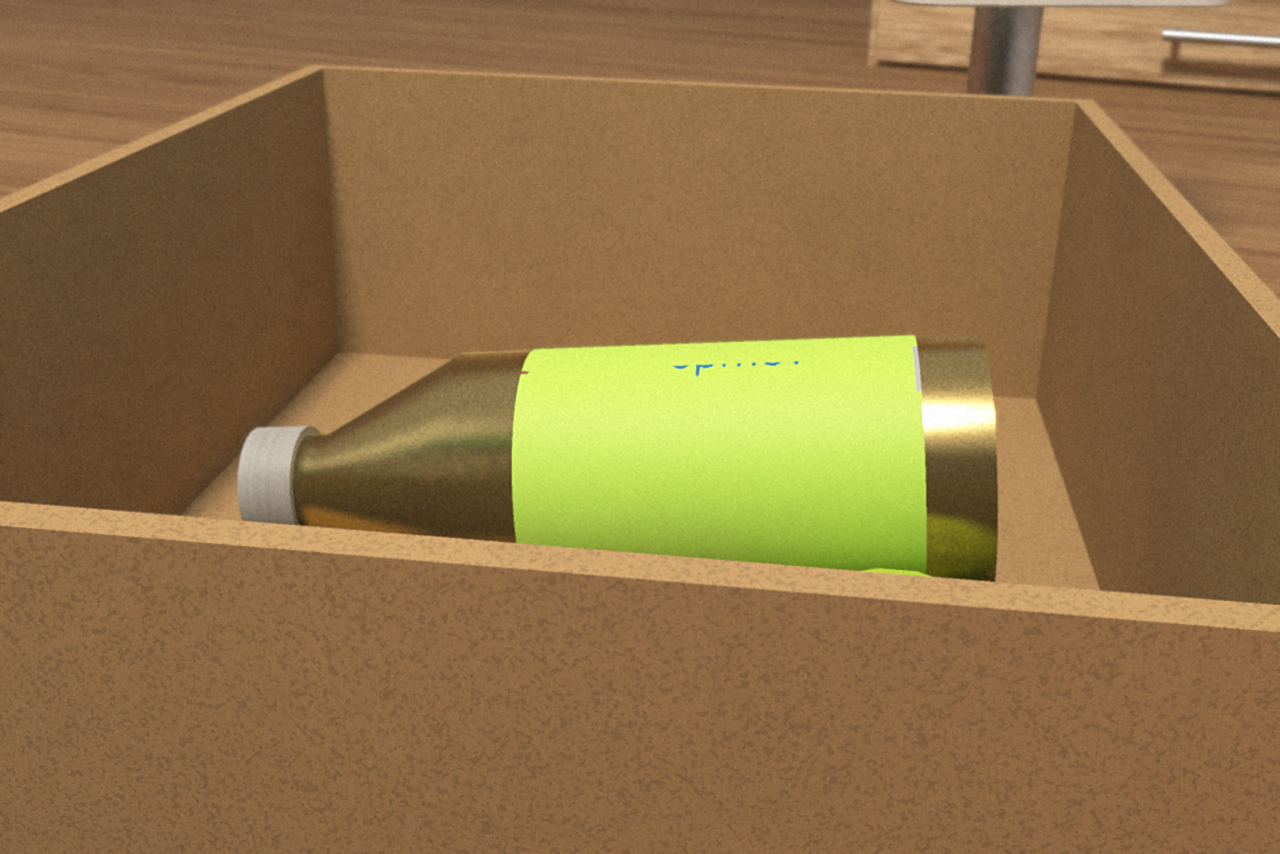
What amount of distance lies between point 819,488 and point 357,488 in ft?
0.354

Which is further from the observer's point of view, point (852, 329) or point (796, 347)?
point (852, 329)

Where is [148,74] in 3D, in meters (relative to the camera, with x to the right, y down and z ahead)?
(-0.430, -0.309, 1.277)

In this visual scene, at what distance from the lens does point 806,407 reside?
318 mm

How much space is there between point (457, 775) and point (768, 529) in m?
0.130

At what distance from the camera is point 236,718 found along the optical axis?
20.3 cm

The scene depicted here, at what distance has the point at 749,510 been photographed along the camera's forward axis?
31.7cm

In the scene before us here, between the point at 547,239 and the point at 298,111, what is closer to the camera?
the point at 298,111

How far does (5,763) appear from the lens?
0.212 m

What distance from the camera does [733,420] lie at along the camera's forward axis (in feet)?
1.047

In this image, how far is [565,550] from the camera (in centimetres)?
19.4

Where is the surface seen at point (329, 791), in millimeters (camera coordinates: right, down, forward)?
(-44, 51, 206)

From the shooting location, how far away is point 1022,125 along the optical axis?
21.30 inches

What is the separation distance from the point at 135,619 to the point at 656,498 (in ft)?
0.460

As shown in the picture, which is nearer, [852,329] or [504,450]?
[504,450]

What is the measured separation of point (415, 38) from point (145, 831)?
140.9cm

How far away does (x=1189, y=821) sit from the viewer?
19.0 centimetres

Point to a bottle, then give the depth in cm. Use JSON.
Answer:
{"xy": [669, 454], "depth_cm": 31.9}
